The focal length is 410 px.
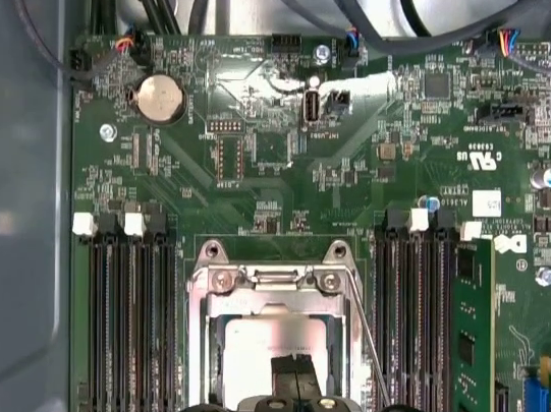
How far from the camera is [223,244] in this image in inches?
6.99

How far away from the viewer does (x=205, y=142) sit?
0.178m

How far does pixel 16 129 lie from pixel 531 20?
9.11 inches

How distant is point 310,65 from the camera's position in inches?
7.09

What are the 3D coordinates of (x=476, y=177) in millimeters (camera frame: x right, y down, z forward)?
(90, -13, 181)

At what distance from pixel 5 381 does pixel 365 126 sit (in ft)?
0.556

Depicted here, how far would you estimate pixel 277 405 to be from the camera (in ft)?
0.351

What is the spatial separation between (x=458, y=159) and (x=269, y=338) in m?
0.114

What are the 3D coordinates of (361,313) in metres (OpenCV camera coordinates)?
(0.037, 0.047, 0.174)

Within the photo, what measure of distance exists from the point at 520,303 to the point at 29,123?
0.715 feet

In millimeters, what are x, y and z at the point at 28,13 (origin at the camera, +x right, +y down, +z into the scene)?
(-88, -69, 141)

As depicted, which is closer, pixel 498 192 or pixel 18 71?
pixel 18 71

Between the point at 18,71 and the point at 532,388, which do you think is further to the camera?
the point at 532,388

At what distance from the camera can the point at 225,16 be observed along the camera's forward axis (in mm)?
195

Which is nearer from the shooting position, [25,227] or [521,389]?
[25,227]

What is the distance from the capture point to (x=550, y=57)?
183mm

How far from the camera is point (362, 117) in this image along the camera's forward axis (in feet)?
0.592

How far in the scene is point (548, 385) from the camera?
0.555 ft

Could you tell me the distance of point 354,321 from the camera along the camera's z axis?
0.175m

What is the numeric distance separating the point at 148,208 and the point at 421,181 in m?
0.121

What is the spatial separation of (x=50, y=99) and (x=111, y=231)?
0.061 m
